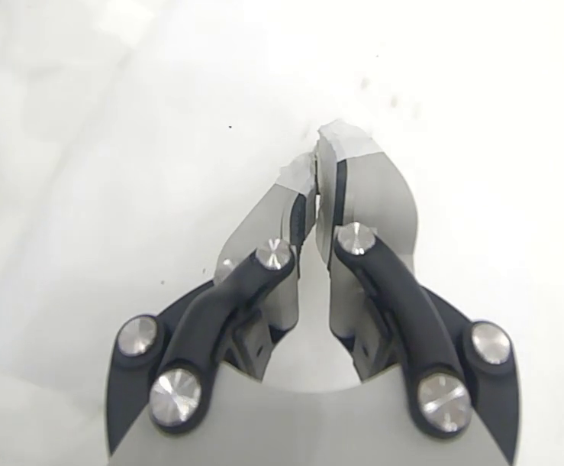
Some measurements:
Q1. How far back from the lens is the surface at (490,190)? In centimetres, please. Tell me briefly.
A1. Around 19.2 centimeters.

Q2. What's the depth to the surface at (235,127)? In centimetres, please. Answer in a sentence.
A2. The surface at (235,127) sits about 17.8 centimeters away.

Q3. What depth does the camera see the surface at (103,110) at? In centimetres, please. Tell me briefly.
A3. Depth: 17.1 centimeters.

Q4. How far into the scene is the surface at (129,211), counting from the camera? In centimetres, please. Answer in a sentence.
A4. It's roughly 16.7 centimeters from the lens.

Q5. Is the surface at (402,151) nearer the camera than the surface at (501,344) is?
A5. Nope

